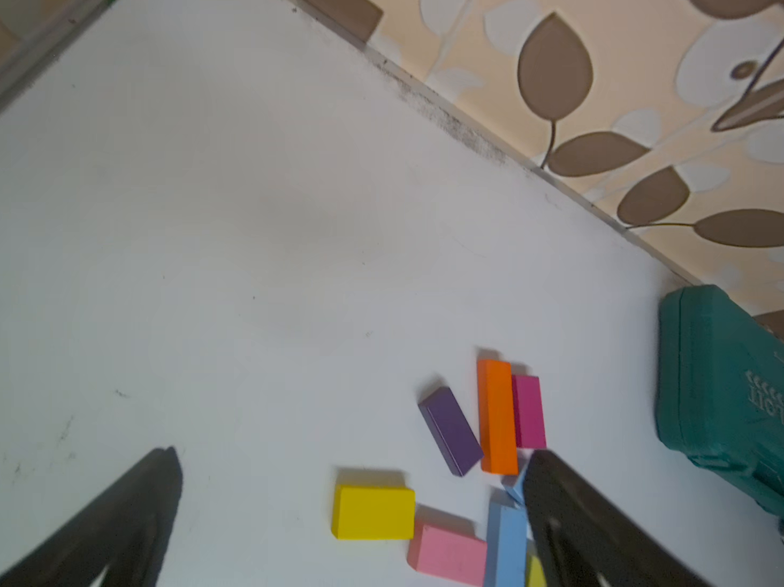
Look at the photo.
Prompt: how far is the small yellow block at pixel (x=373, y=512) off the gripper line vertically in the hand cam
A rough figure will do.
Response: Moving 0.18 m down aligns it.

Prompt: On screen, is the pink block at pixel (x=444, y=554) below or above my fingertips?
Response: In the 2D image, the pink block at pixel (x=444, y=554) is below the fingertips.

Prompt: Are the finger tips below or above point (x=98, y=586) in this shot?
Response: In the shot, the finger tips are above point (x=98, y=586).

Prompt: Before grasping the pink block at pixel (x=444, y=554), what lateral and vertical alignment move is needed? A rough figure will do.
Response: Translate 0.07 m to the right and 0.21 m down.

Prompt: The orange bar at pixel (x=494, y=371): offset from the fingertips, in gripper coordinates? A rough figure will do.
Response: Measured from the fingertips in the gripper frame, the orange bar at pixel (x=494, y=371) lies 0.13 m to the right, 0.14 m down and 0.19 m forward.

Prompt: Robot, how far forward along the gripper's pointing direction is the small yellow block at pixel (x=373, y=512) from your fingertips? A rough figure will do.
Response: That'd be 0.09 m.

